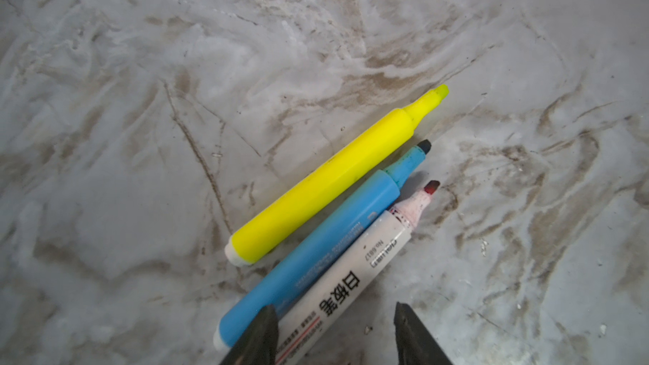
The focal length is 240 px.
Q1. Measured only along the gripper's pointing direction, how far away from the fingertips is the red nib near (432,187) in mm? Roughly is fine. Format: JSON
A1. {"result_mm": 39}

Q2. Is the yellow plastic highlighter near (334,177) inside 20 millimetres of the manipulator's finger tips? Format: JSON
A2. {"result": false}

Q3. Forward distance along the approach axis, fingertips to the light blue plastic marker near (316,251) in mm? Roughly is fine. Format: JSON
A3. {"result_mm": 16}

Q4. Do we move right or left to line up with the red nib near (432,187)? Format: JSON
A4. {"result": "right"}

